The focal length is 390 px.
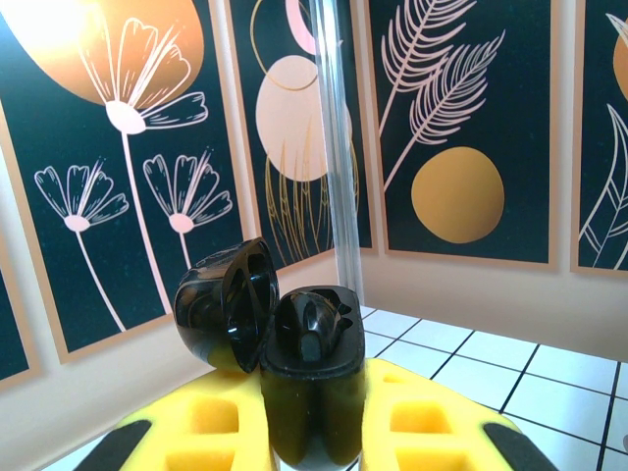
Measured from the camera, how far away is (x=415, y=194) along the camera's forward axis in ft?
2.561

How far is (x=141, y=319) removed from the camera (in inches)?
22.61

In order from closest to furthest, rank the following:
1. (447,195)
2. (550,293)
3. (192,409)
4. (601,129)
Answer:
(192,409) → (601,129) → (550,293) → (447,195)

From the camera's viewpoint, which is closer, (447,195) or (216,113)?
(216,113)

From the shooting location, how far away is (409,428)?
0.230 feet

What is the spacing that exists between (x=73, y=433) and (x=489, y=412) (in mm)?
608

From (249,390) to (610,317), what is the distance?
2.353 feet

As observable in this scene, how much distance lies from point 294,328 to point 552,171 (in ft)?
2.203

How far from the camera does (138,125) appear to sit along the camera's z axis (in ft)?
1.822

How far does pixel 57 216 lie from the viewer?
48.7cm

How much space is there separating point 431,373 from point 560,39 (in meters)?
0.525

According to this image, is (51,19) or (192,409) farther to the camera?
(51,19)

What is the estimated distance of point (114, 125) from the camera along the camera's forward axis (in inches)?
20.89

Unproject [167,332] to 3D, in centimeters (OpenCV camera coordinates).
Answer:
(-22.7, 14.8, 60.5)

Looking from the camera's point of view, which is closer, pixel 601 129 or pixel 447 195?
pixel 601 129

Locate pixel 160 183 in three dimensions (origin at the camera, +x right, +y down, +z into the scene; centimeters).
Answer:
(-22.9, -8.3, 58.5)

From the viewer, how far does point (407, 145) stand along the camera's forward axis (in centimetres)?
76.6

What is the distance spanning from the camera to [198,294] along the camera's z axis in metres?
0.073

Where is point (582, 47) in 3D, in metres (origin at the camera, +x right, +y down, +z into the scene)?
(0.387, -0.272, 0.550)

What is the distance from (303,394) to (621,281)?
69.8 centimetres

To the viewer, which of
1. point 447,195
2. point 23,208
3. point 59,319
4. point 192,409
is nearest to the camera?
point 192,409

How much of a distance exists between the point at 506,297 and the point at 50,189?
0.734 m

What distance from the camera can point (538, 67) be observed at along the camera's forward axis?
0.590m
